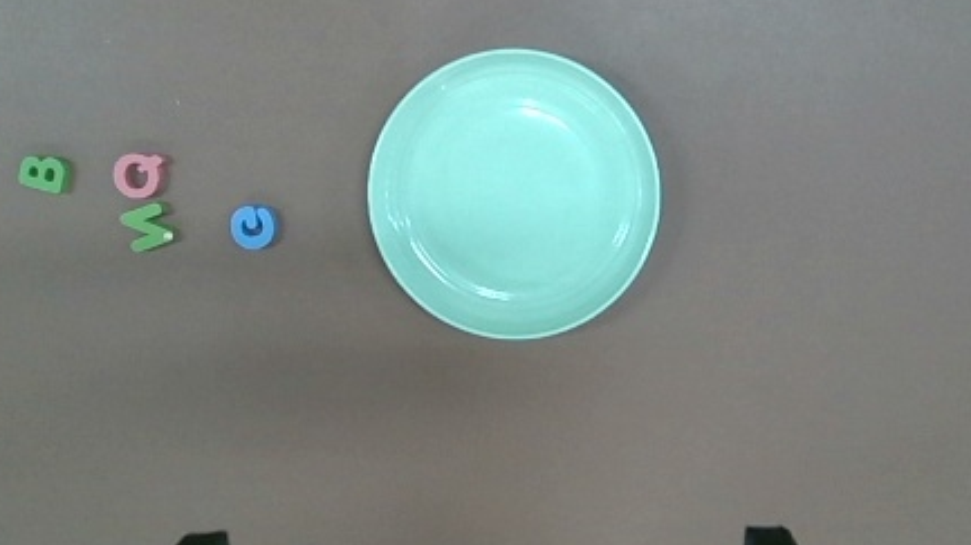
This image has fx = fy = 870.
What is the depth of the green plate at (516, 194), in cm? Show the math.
Physical size ≈ 19.7 cm
Edge pixels: (411, 90), (617, 297)
Size in pixels = sqrt((617 - 411)^2 + (297 - 90)^2) = 292 px
Distance from the camera = focal length * physical size / size in pixels = 870 * 19.7 / 292 = 58.7 cm
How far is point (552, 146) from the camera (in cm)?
60.3
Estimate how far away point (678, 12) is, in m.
0.590
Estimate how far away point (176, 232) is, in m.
0.623
